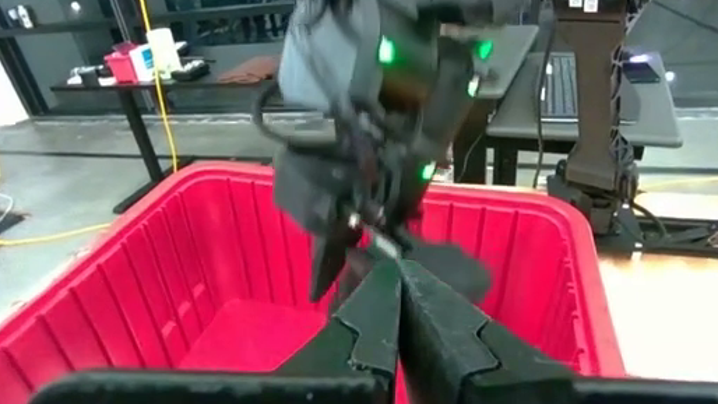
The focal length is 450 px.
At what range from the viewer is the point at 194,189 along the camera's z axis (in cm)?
52.6

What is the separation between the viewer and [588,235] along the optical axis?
40.4cm

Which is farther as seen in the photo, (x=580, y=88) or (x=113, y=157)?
(x=113, y=157)

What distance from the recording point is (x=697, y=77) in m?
3.209

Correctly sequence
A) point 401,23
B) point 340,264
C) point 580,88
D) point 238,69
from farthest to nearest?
point 238,69 → point 580,88 → point 340,264 → point 401,23

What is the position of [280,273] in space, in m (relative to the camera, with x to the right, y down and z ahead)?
(-0.102, 0.092, 0.581)

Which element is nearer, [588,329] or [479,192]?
[588,329]

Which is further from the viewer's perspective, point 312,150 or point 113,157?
point 113,157

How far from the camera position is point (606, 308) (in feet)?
1.083

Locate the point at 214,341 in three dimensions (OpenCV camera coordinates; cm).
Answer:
(-18.1, 17.5, 56.3)

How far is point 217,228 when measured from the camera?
1.844ft

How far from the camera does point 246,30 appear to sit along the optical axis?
145.99 inches

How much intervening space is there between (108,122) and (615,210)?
4507mm

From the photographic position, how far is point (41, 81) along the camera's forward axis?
4.379 metres

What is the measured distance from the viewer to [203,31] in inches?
149.88

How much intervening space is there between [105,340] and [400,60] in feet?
1.240

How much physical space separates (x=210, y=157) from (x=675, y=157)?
2995mm

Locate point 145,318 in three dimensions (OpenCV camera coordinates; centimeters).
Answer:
(-22.4, 12.2, 47.0)

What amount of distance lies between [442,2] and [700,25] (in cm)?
378.8

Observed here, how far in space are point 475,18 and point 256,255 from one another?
16.29 inches

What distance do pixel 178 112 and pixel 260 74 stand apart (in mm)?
2240

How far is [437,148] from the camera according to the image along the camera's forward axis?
0.977ft

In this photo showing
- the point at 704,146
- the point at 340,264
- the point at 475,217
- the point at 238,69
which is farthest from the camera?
the point at 704,146
